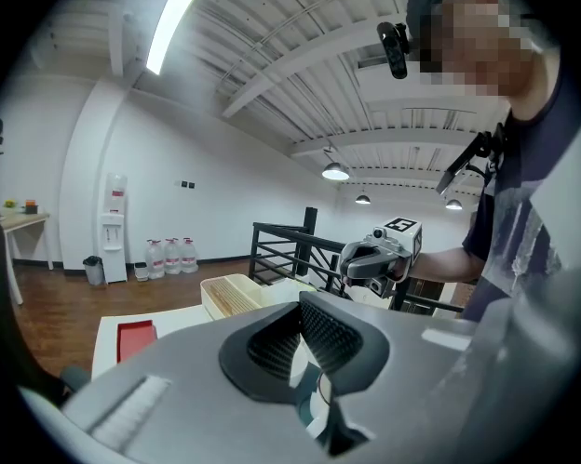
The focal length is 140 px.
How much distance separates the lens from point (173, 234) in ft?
5.963

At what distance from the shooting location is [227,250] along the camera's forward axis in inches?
98.57

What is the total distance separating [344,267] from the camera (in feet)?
0.613

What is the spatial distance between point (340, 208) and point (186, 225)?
4.545 metres

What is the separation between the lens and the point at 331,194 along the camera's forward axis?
4.722m

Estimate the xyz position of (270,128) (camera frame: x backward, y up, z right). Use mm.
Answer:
(-2590, 2214, -443)

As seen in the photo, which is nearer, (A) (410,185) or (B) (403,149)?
(B) (403,149)

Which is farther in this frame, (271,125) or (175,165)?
(271,125)

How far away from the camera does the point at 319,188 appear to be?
4.207 metres

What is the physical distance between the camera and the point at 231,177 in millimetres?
2329

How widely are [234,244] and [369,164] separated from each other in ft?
12.218

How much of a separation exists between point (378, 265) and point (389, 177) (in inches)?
159.46

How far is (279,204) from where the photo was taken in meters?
3.207

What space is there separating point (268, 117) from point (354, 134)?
1.639 m

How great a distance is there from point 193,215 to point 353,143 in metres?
3.011

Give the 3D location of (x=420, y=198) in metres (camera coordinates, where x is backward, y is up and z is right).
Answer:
(-3.185, 0.966, 3.833)

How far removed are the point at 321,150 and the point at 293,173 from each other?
0.979 m

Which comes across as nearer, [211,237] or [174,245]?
[174,245]

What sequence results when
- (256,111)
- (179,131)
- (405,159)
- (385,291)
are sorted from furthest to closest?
(405,159) → (256,111) → (179,131) → (385,291)

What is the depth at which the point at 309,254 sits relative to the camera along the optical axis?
89.87 inches

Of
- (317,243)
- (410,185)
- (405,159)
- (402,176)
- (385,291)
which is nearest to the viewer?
(385,291)

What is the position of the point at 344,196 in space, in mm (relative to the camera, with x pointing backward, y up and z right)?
(-4761, 1268, 1953)

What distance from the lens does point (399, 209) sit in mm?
3594
